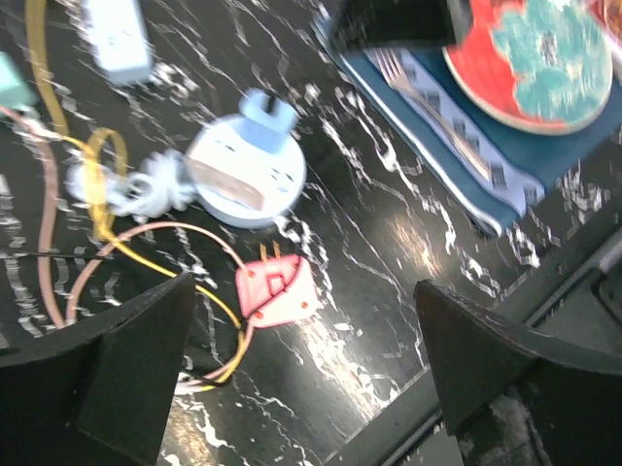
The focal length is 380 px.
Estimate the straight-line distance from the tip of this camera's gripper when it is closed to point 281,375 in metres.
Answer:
0.205

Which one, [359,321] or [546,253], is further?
[546,253]

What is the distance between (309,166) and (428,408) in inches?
10.02

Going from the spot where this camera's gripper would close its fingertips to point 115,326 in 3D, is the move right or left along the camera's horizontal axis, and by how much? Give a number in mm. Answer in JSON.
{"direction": "left", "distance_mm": 45}

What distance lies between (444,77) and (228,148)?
264 mm

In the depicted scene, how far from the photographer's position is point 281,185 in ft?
1.111

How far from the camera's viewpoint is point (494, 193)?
399 mm

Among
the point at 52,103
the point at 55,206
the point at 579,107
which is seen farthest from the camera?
the point at 579,107

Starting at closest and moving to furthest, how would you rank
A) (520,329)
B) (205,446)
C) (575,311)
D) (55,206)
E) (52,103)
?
(520,329), (205,446), (55,206), (52,103), (575,311)

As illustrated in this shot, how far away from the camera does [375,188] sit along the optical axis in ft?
1.264

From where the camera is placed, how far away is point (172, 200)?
31.5cm

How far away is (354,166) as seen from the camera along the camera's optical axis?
1.273 ft

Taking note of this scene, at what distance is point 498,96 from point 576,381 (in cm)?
43.2

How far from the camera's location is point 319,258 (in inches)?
14.08

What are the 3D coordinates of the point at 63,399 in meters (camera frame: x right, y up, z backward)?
(-0.044, -0.029, -0.066)

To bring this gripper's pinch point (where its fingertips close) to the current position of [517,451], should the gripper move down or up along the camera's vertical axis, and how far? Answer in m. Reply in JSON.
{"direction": "down", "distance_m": 0.027}

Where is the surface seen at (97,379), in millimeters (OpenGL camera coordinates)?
(-44, -29, -77)

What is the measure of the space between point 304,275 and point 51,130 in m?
0.271

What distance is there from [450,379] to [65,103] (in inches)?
16.00

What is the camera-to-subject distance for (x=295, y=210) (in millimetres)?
366

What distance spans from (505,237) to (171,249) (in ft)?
1.096

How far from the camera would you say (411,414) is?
0.339 meters

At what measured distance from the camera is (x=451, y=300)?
117 mm

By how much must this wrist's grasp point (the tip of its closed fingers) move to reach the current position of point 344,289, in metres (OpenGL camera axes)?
(0.032, -0.030, -0.205)

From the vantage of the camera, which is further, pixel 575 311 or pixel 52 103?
pixel 575 311

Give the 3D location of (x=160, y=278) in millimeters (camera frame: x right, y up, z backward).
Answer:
(-133, -36, -331)
